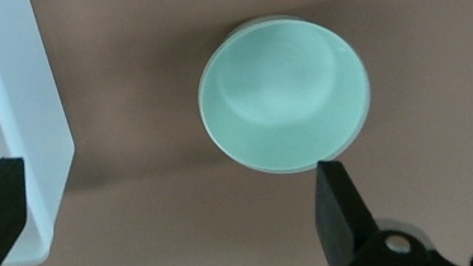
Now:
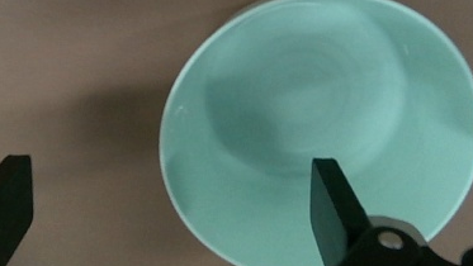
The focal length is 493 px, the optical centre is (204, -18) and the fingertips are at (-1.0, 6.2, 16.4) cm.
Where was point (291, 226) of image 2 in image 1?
[266, 144]
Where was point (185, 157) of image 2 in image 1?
[211, 103]
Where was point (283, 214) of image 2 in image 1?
[262, 138]
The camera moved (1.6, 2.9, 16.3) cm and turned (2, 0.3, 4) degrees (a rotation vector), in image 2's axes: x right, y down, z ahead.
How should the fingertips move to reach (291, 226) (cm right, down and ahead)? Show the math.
Match in image 1: (266, 144)
Lens distortion: small
Corrected for the turn = (266, 144) rotated by (-2, -0.3, -4) degrees = (276, 158)
Disparity in y = 158 - 226 = -68 px
Pixels from centre = 158 - (-18) = 176 px
Depth = (focal length × move down - pixels from centre × move ahead) / disparity = (493 × 2.9 - 176 × 16.3) / (-68) = (1429.7 - 2868.8) / (-68) = -1439.1 / (-68) = 21.2 cm
Right of the camera = (x - centre x) × depth / focal length = (291 - 204) × 21.2 / 493 = 3.7 cm
Down from the camera = (y - centre y) × depth / focal length = (226 - (-18)) × 21.2 / 493 = 10.5 cm
Offset = (right, down, depth) - fingertips = (3.7, 10.5, 21.2) - (-1.0, 6.2, 16.4) = (4.7, 4.3, 4.8) cm
Is that point where the fingertips would close? no
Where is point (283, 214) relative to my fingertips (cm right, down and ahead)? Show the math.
Match in image 1: (262, 138)
Lens distortion: small
Corrected for the turn = (262, 138) rotated by (-2, -0.3, -4) degrees = (272, 153)
Disparity in y = 153 - 214 = -61 px
Pixels from centre = 153 - (-18) = 171 px
Depth = (focal length × move down - pixels from centre × move ahead) / disparity = (493 × 2.9 - 171 × 16.3) / (-61) = (1429.7 - 2787.3) / (-61) = -1357.6 / (-61) = 22.3 cm
Right of the camera = (x - centre x) × depth / focal length = (283 - 204) × 22.3 / 493 = 3.6 cm
Down from the camera = (y - centre y) × depth / focal length = (214 - (-18)) × 22.3 / 493 = 10.5 cm
Offset = (right, down, depth) - fingertips = (3.6, 10.5, 22.3) - (-1.0, 6.2, 16.4) = (4.6, 4.3, 5.9) cm
Is that point where the fingertips would close? no
